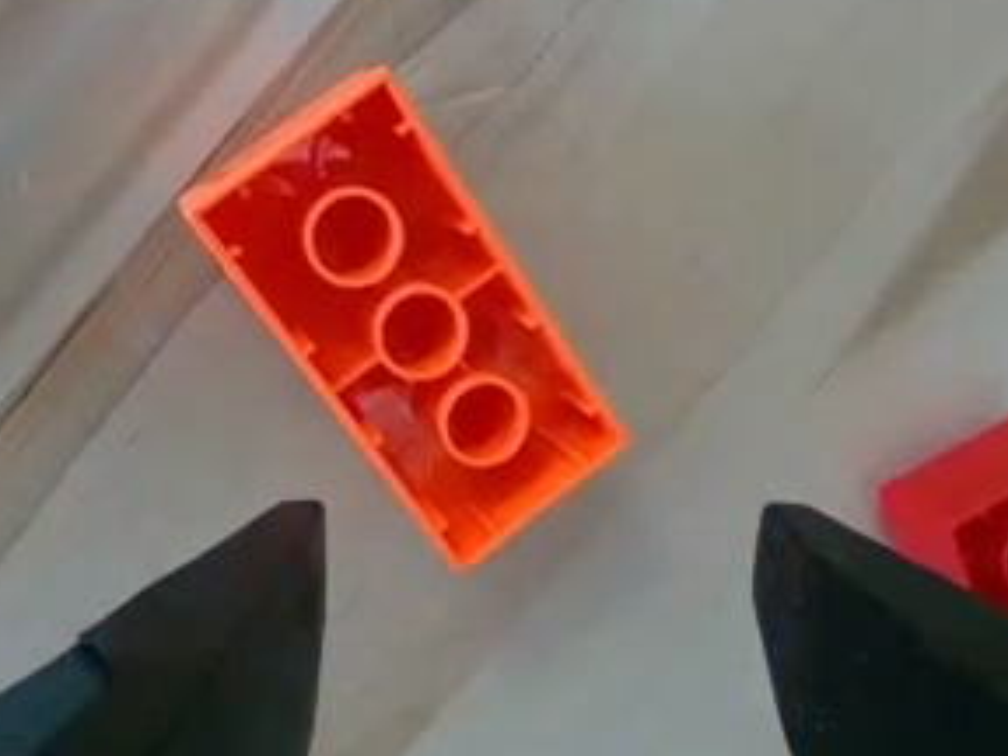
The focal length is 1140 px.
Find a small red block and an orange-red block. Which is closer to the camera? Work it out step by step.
Small red block: pixel (995, 512), depth: about 19.2 cm
Orange-red block: pixel (351, 236), depth: about 15.2 cm
Comparison: 15.2 < 19.2
Closer to the camera: orange-red block
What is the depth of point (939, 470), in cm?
20.4
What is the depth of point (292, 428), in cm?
17.5
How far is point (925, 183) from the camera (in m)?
0.20
